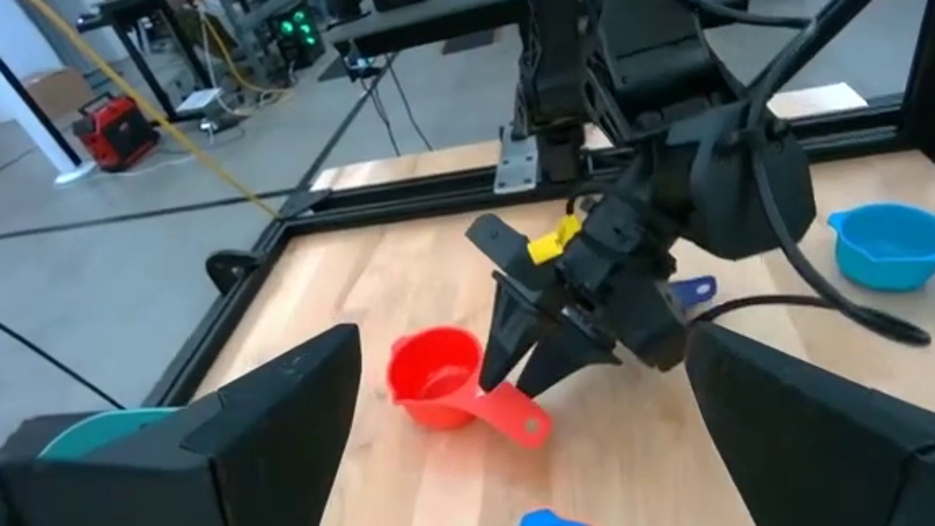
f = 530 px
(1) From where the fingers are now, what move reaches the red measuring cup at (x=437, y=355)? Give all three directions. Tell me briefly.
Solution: Move 46 mm to the left, 161 mm down and 281 mm forward.
